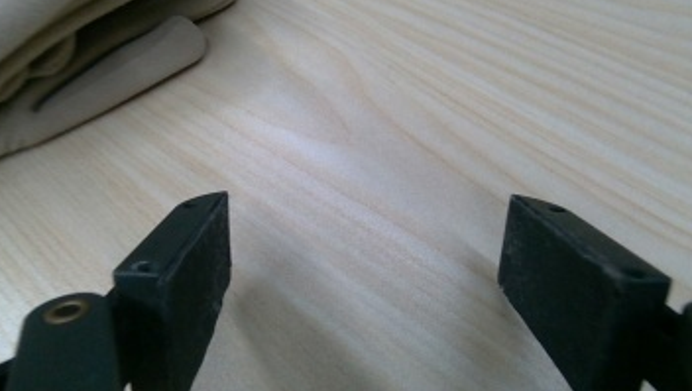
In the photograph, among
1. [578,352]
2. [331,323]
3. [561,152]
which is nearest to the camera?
[578,352]

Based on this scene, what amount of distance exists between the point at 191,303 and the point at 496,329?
0.245 ft

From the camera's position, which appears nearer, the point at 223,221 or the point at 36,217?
the point at 223,221

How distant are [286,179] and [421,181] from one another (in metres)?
0.040

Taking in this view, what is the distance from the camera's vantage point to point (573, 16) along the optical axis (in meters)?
0.159

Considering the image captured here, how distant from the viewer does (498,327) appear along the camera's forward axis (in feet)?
0.354

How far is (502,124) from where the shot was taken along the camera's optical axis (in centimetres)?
13.7

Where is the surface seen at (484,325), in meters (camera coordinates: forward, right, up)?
(0.108, 0.034, -0.032)

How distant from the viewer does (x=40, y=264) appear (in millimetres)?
113

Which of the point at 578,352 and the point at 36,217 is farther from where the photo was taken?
the point at 36,217

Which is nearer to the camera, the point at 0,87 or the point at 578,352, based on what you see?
the point at 578,352

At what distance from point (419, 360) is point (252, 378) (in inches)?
1.58

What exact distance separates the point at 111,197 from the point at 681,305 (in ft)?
0.510

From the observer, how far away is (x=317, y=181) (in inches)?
4.96

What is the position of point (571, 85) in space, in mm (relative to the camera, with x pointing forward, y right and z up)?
(145, 74, 37)

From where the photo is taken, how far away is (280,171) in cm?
12.7

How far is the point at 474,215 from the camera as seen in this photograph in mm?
122

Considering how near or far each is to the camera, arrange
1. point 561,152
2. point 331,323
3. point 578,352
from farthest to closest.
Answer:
point 561,152 → point 331,323 → point 578,352

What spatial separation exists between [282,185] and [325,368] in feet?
0.169

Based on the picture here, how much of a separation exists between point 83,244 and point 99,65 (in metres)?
0.068

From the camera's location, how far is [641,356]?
68mm

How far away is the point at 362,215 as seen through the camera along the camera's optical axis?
121mm

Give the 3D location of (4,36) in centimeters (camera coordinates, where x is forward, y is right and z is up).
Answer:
(11.4, -9.6, 4.5)
